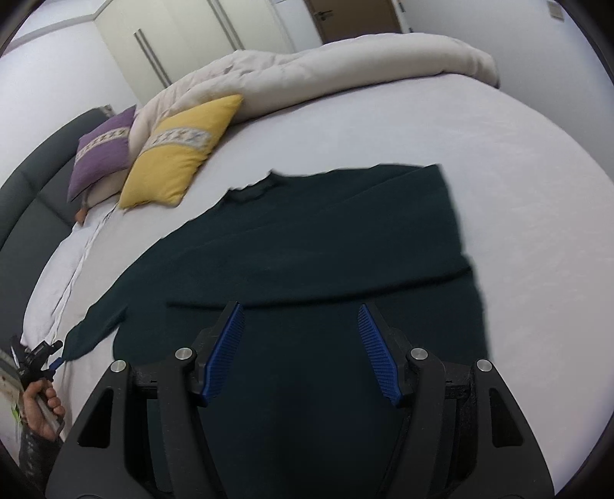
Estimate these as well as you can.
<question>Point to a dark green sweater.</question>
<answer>(x=315, y=246)</answer>
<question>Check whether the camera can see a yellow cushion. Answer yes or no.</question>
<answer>yes</answer>
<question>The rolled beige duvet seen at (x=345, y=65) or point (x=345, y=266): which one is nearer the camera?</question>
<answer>I'd say point (x=345, y=266).</answer>
